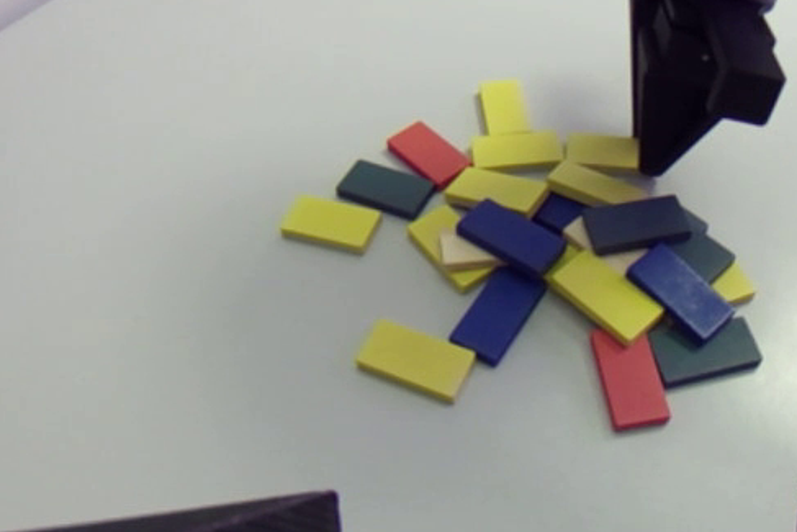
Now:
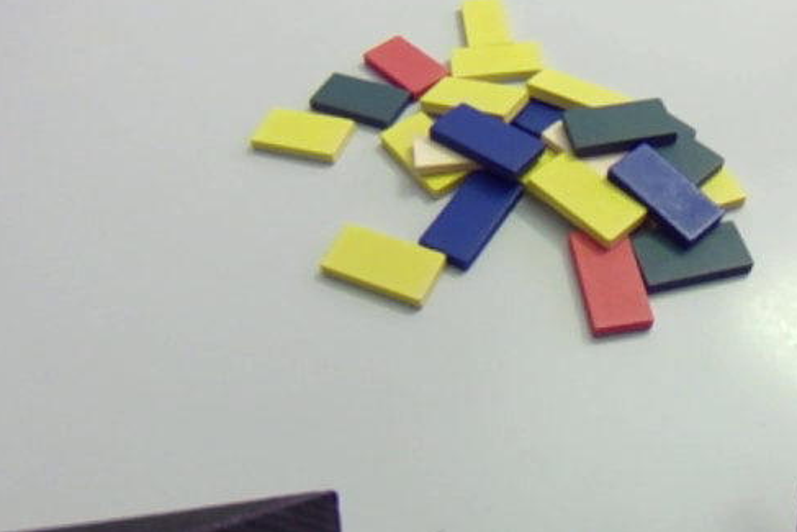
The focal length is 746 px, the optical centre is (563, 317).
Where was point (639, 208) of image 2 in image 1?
[656, 307]
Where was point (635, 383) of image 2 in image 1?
[654, 475]
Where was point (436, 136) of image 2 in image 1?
[462, 233]
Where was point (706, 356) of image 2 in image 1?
[718, 449]
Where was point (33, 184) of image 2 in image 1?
[62, 259]
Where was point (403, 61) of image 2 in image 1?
[426, 149]
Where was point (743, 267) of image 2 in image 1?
[753, 362]
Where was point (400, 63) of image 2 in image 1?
[422, 150]
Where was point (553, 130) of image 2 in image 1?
[574, 227]
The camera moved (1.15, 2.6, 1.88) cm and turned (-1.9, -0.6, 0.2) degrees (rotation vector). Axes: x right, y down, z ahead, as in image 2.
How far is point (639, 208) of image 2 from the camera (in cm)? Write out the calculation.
In image 1: (656, 307)
Lens distortion: small
Without the rotation = (656, 307) rotated by (1.9, 0.6, -0.2) degrees = (664, 282)
Shift in y = 282 − 208 = 74 px
Pixels from centre = 282 − 317 = -35 px
Depth = (focal length × move down − pixels from centre × move ahead) / shift = (746 × 2.6 − (-35) × 1.88) / 74 = (1939.6 − (-65.8)) / 74 = 2005.4 / 74 = 27.1 cm
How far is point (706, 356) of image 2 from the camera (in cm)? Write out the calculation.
In image 1: (718, 449)
Lens distortion: small
Without the rotation = (718, 449) rotated by (1.9, 0.6, -0.2) degrees = (726, 423)
Shift in y = 423 − 356 = 67 px
Pixels from centre = 423 − 317 = 106 px
Depth = (focal length × move down − pixels from centre × move ahead) / shift = (746 × 2.6 − 106 × 1.88) / 67 = (1939.6 − 199.28) / 67 = 1740.32 / 67 = 26.0 cm
